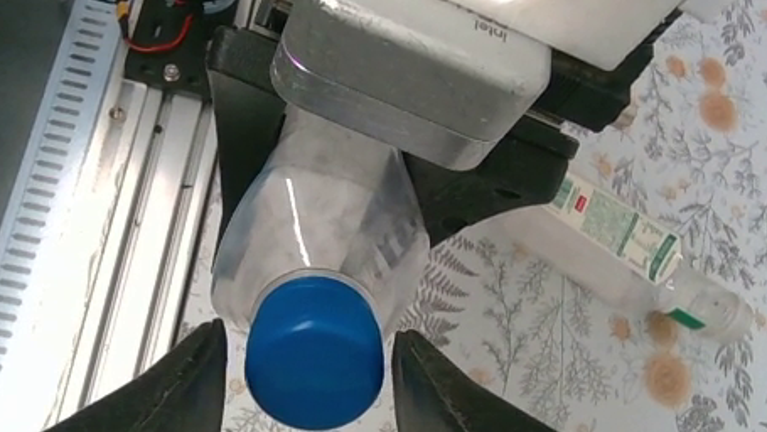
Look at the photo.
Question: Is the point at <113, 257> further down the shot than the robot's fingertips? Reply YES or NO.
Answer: NO.

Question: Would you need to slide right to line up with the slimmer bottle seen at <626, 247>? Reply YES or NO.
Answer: YES.

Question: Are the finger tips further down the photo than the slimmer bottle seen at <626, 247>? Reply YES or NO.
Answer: YES.

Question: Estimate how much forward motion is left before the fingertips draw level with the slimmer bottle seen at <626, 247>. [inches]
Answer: 9.2 inches.

